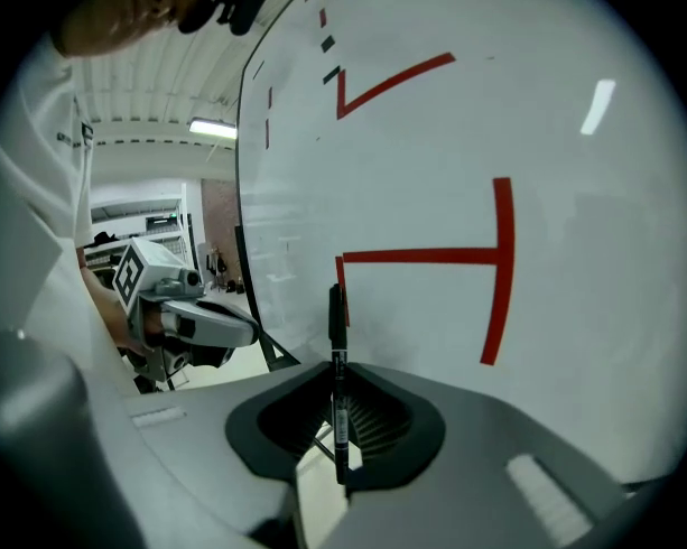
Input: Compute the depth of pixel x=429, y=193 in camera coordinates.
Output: 102 mm or so.
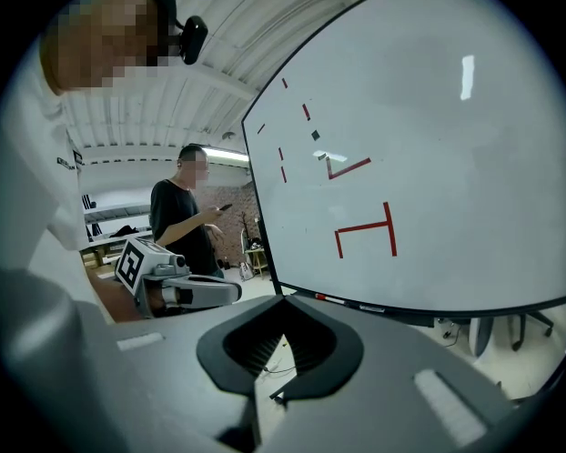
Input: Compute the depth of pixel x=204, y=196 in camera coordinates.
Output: 4765 mm or so.
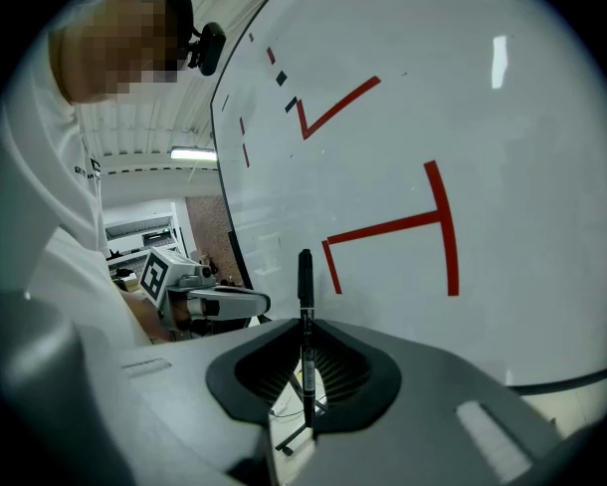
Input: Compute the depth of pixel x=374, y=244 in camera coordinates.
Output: 153 mm or so.
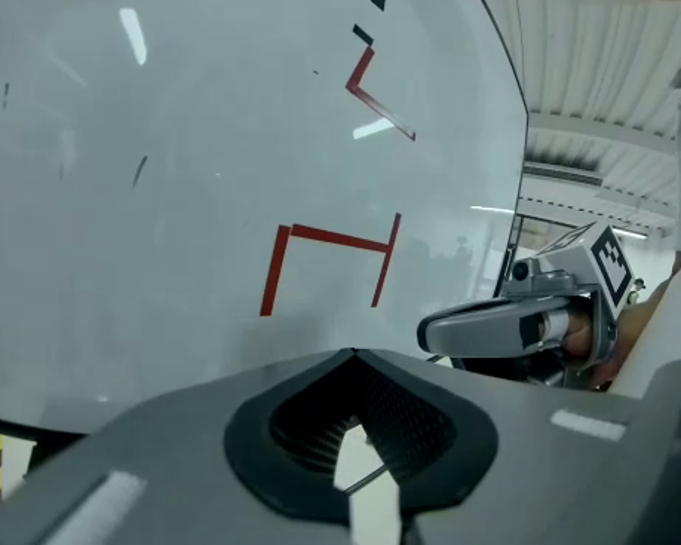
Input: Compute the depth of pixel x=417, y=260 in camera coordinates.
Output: 321 mm or so.
